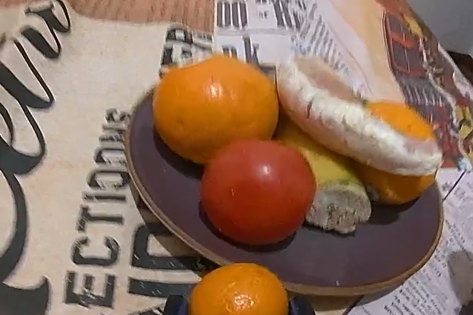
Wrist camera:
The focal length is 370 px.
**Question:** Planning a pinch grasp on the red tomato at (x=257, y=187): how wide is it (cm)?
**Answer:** The red tomato at (x=257, y=187): about 4.6 cm.

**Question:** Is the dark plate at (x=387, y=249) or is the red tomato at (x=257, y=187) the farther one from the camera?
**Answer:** The dark plate, it's more distant.

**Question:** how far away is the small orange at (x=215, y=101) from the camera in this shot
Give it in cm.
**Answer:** 16.5 cm, roughly.

